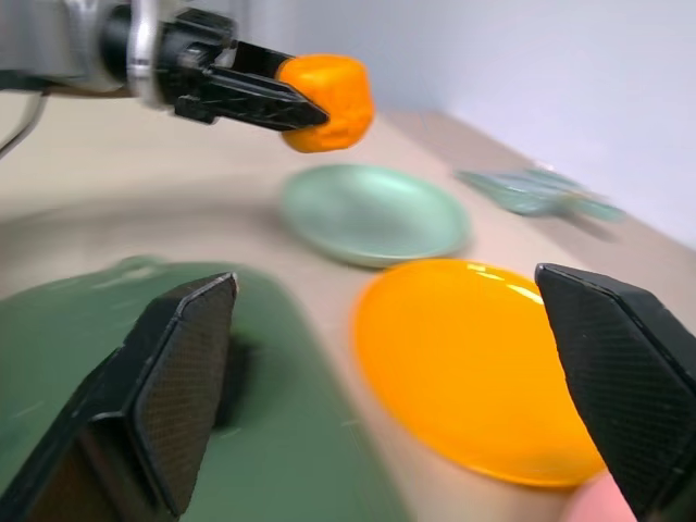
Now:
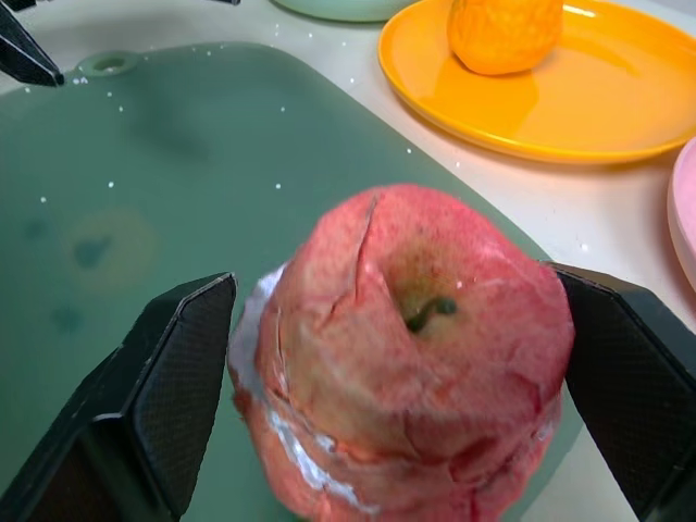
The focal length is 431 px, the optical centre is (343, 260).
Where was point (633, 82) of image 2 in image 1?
hidden
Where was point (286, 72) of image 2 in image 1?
[278, 307]
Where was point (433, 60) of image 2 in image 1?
[405, 320]
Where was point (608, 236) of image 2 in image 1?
out of view
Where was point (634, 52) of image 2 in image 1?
hidden
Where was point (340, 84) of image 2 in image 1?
[321, 327]
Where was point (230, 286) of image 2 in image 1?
on the gripper
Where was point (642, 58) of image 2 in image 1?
hidden
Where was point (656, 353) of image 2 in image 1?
on the gripper
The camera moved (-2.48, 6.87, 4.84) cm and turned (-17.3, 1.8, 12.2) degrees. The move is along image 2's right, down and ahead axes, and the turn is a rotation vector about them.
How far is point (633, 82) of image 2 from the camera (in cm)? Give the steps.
In image 1: hidden, so can't triangulate
Estimated depth: about 26.4 cm
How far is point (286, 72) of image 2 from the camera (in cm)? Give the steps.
In image 1: (278, 307)
Lens distortion: small
Corrected for the turn = (278, 307) rotated by (17.3, -1.8, -12.2) degrees = (261, 191)
Disparity in y = 191 - 72 = 119 px
Pixels from centre = 191 - 260 = -69 px
Depth = (focal length * move down - pixels from centre * move ahead) / disparity = (431 * 6.87 - (-69) * 4.84) / 119 = (2960.97 - (-333.96)) / 119 = 3294.93 / 119 = 27.7 cm
